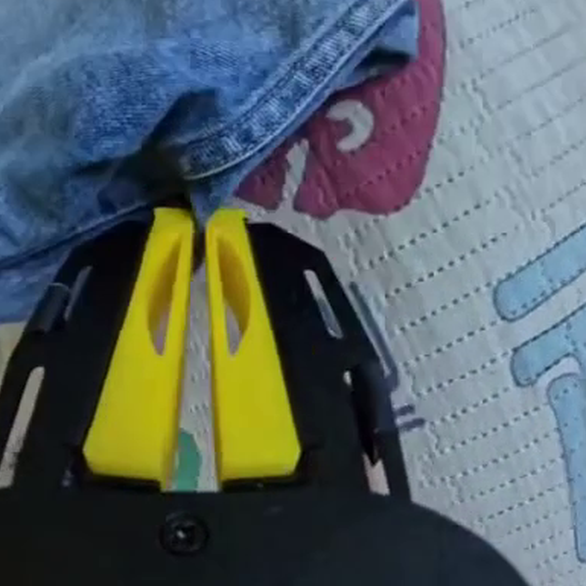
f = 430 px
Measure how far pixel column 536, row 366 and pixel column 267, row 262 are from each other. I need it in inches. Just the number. 4.4
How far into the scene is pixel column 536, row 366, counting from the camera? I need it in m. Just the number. 0.146
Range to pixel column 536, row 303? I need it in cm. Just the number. 14.3
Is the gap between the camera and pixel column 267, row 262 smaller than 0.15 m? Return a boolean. true
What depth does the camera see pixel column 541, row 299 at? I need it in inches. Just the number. 5.6
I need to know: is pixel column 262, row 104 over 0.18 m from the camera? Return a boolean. false
